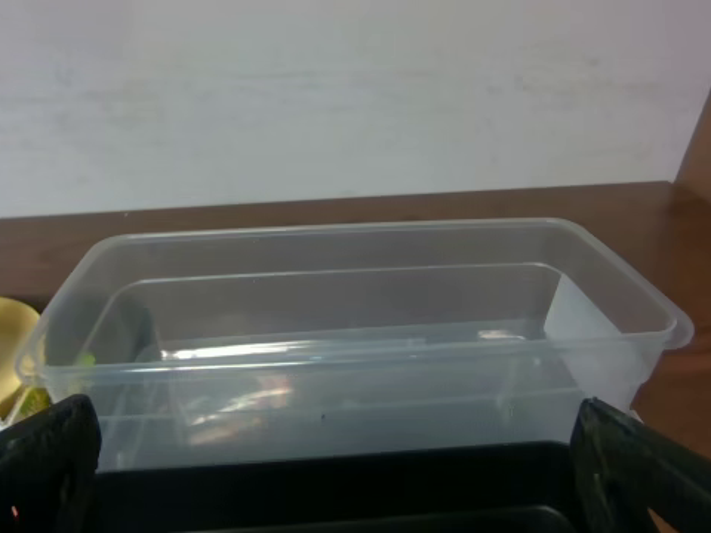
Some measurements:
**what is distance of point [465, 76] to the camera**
Around 57.2 cm.

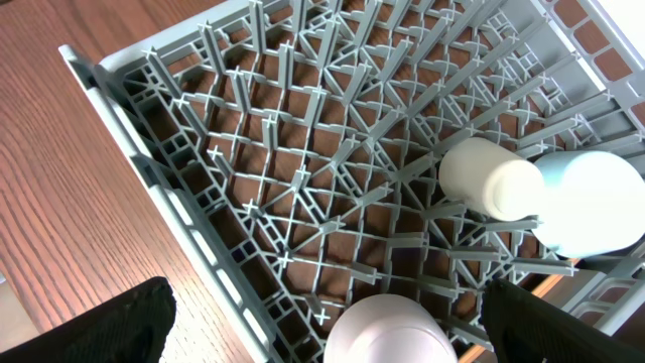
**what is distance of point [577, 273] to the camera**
Around 36.9 cm.

